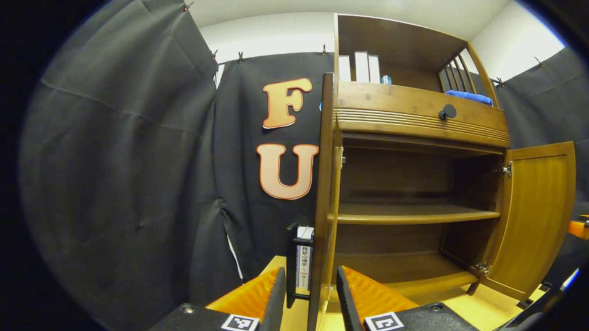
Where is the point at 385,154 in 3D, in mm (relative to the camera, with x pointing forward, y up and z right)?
(736, 52, 366)

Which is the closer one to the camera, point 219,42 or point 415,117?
point 415,117

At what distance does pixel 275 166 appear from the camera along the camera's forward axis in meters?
1.081

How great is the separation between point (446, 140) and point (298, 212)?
0.839 meters

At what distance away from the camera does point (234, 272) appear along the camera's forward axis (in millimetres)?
994

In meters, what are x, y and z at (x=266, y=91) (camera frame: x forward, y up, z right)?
(1.134, 0.515, -0.180)

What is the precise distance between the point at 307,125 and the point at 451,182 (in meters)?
0.813

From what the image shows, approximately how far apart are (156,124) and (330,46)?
1.258 metres

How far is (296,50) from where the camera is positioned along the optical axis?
1.212 m

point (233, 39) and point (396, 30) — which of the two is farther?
point (233, 39)

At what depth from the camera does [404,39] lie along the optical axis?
2.065 ft

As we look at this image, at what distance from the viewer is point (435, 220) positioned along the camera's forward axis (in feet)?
1.234

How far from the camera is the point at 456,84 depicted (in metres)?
0.630

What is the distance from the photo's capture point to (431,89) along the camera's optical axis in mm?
803

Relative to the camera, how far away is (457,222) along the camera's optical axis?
0.592 m

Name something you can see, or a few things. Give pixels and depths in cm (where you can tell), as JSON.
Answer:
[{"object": "wooden shoe cabinet", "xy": [412, 121], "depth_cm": 41.6}, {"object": "round knob", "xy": [447, 112], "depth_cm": 36.5}, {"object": "bare shelf", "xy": [412, 215]}]

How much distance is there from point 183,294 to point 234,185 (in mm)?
736

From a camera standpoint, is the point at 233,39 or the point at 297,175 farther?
the point at 233,39
